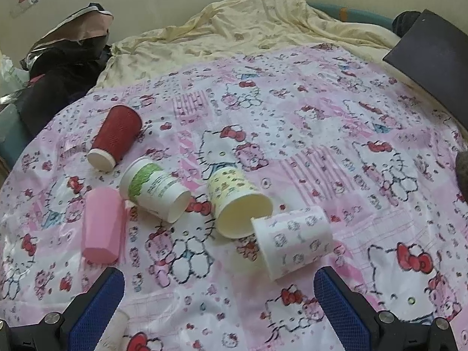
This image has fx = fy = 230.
Based on the photo, the length of the white paper cup at (x=145, y=183) is estimated at 10 cm.
The red cup at (x=120, y=129) lies at roughly 42 cm from the camera.
Looking through the camera, the white paper cup at (x=145, y=183) is about 29 cm away.
